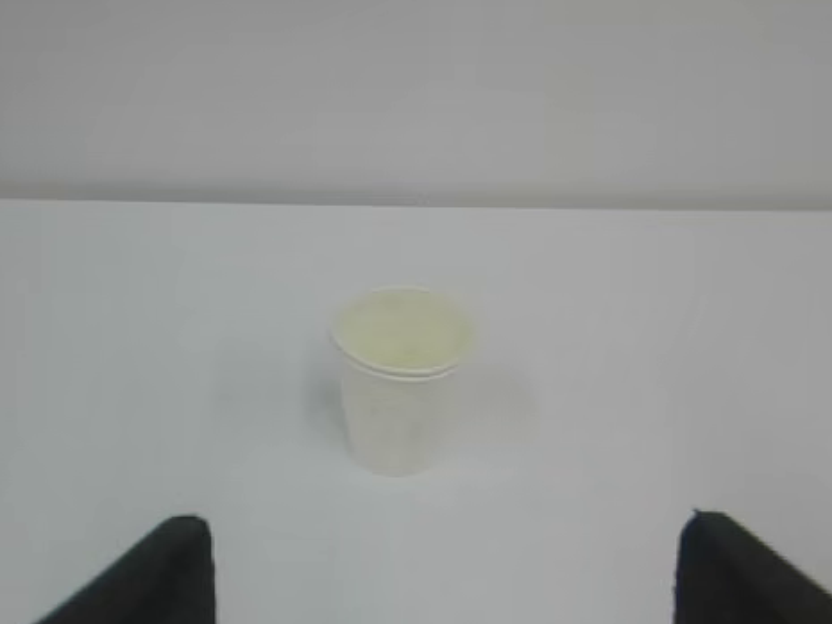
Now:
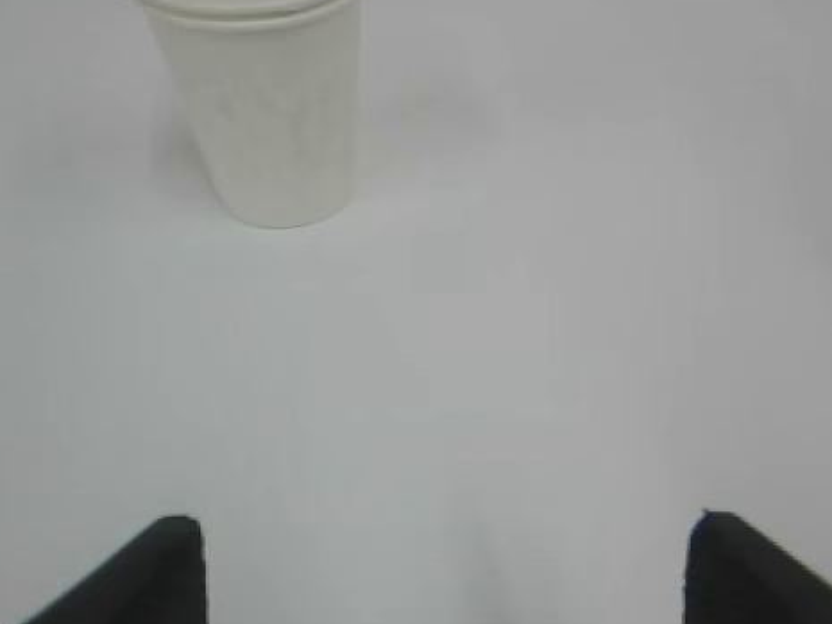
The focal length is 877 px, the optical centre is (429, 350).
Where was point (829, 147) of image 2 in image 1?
[759, 471]
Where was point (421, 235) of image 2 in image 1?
[476, 496]
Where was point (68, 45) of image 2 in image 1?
[240, 287]
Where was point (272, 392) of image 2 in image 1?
[373, 607]
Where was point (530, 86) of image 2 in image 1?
[562, 379]
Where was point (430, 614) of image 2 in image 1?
out of view
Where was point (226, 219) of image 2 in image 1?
[347, 461]
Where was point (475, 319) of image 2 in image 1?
[505, 572]
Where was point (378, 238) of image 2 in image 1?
[447, 495]
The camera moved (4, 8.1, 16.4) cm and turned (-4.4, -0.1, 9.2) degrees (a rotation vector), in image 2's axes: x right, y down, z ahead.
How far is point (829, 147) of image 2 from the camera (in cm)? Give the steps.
In image 1: (759, 471)
Lens distortion: small
With the camera's turn undone = (759, 471) rotated by (4.4, 0.1, -9.2) degrees = (769, 349)
Disparity in y = 349 - 147 = 202 px
Pixels from centre = 349 - 350 = -1 px
Depth = (focal length · move down - pixels from centre · move ahead) / disparity = (877 · 8.1 - (-1) · 16.4) / 202 = (7103.7 - (-16.4)) / 202 = 7120.1 / 202 = 35.2 cm
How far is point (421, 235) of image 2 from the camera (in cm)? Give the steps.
In image 1: (476, 496)
Lens distortion: small
With the camera's turn undone = (476, 496) rotated by (4.4, 0.1, -9.2) degrees = (494, 418)
Disparity in y = 418 - 235 = 183 px
Pixels from centre = 418 - 350 = 68 px
Depth = (focal length · move down - pixels from centre · move ahead) / disparity = (877 · 8.1 - 68 · 16.4) / 183 = (7103.7 - 1115.2) / 183 = 5988.5 / 183 = 32.7 cm
